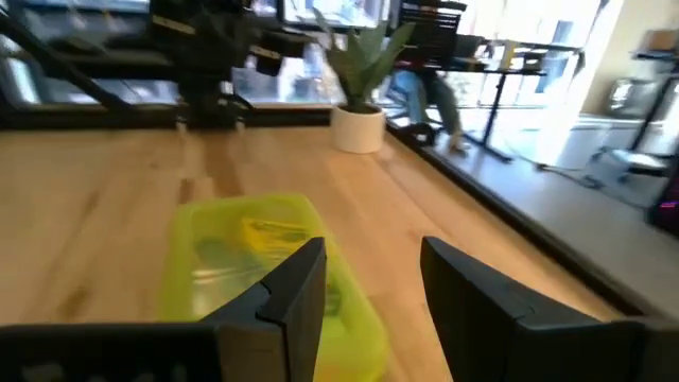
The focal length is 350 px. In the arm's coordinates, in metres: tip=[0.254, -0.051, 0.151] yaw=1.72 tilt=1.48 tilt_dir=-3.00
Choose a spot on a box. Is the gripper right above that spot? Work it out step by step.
Box: at (234, 237)
Spot straight below the gripper: below the picture
Offset right in the picture ≈ -0.112 m
Offset up in the picture ≈ 0.202 m
Picture right, in the arm's axes = (cos(yaw), sin(yaw)) = (cos(1.72), sin(1.72)) = (-0.149, 0.989)
Picture up, in the arm's axes = (-sin(yaw), cos(yaw)) = (-0.989, -0.149)
Move = offset right · picture right + offset up · picture up = -0.112 · (-0.149, 0.989) + 0.202 · (-0.989, -0.149) = (-0.183, -0.141) m
Target = tip + move = (0.254, -0.051) + (-0.183, -0.141) = (0.071, -0.192) m
Distance to move = √((-0.183)² + (-0.141)²) = 0.231 m
Lined up (within 0.02 m)? 0.231 ≥ 0.02, so no
